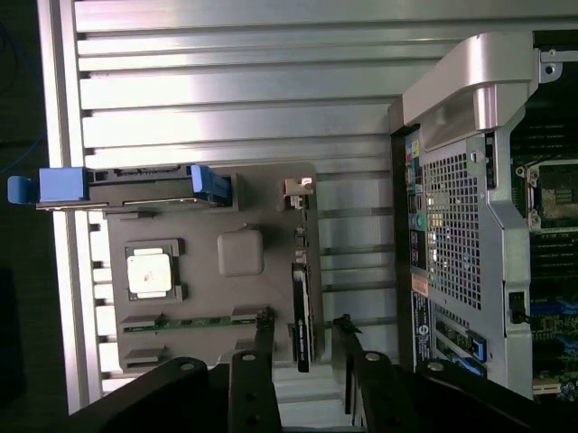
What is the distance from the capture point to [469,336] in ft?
0.847

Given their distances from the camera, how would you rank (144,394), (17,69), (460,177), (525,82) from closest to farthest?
(144,394) < (525,82) < (460,177) < (17,69)

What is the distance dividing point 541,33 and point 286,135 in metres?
0.227

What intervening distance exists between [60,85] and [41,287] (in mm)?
1127

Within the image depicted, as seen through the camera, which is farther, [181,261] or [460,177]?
[181,261]

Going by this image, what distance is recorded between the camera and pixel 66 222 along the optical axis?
1.222 ft

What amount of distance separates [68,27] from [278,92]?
233 mm

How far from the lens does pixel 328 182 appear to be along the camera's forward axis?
0.380 metres

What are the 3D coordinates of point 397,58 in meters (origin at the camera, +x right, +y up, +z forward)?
(0.117, 0.174, 0.377)

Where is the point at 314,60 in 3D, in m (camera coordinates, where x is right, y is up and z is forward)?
(0.028, 0.170, 0.375)

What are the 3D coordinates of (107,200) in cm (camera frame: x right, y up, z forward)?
(-11.3, 1.2, 22.0)

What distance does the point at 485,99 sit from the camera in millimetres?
220

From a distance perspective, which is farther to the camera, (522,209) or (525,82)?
(522,209)

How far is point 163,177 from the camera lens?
0.221 metres

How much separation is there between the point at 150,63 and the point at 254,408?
0.386 meters

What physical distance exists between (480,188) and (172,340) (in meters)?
0.319

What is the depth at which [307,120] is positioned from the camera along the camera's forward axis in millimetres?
377

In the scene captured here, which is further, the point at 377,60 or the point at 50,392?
the point at 50,392

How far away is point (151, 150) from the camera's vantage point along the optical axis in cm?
37.5

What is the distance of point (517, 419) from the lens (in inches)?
3.01

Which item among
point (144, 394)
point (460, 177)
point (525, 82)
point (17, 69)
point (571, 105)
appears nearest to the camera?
point (144, 394)

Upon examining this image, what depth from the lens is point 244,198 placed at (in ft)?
1.216

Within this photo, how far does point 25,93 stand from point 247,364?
4.957ft
